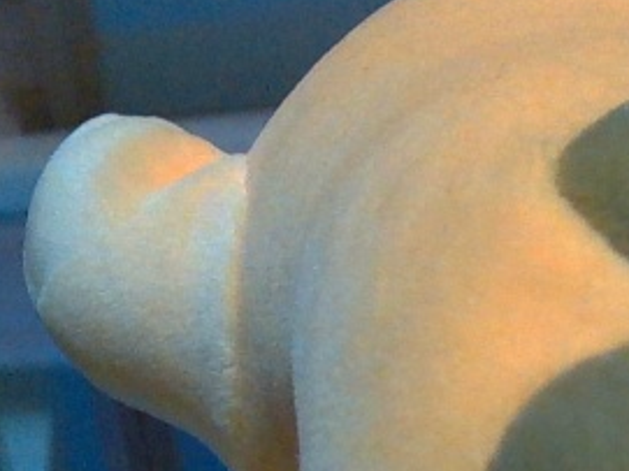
**From the camera, how far is the spot at pixel (546, 397) in m?**
0.057 meters.

**From the camera, how far is the spot at pixel (558, 416) in m?**
0.056 meters.

**From the camera, how far is the spot at pixel (460, 462) in m?**
0.059 meters.

**From the camera, how far is the spot at pixel (623, 175) in m?**
0.063 meters.

**From the camera, how far is the spot at pixel (205, 314) in m?**
0.122 meters.

